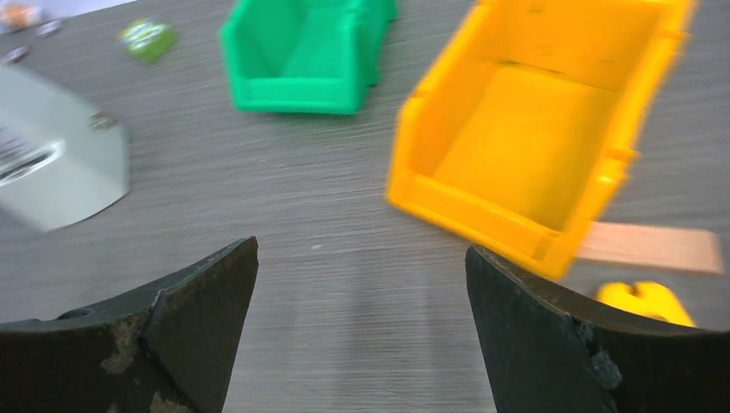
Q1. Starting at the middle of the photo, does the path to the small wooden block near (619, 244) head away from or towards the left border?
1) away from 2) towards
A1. 1) away from

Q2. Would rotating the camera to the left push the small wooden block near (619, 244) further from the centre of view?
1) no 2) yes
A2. 2) yes

